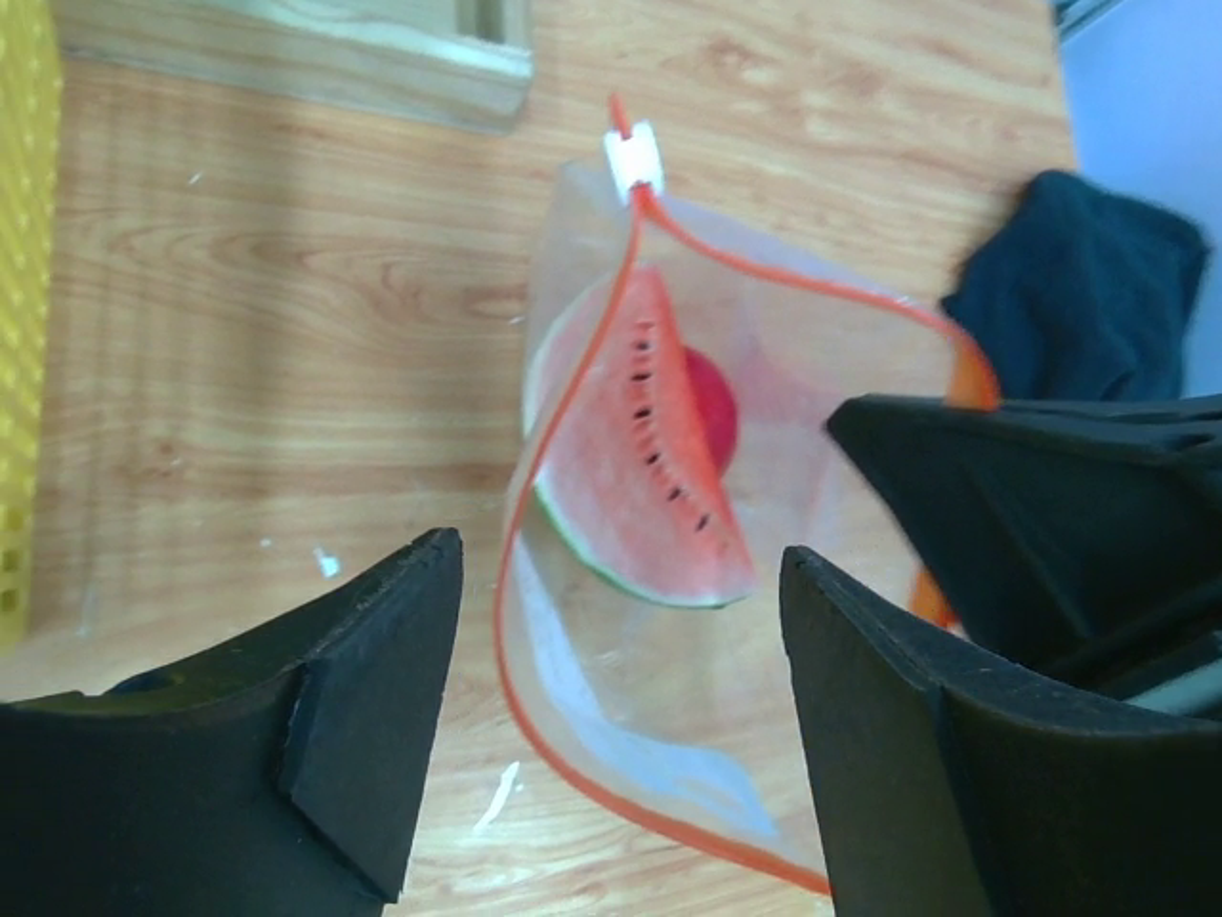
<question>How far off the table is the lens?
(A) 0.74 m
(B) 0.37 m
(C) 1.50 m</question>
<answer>(B)</answer>
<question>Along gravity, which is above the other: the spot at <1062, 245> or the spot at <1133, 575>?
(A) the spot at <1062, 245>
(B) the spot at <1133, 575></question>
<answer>(B)</answer>
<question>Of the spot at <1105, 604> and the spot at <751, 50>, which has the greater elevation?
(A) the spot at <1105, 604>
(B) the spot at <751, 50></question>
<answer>(A)</answer>
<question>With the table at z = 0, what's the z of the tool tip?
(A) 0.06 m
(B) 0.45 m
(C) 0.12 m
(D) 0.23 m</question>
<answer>(D)</answer>
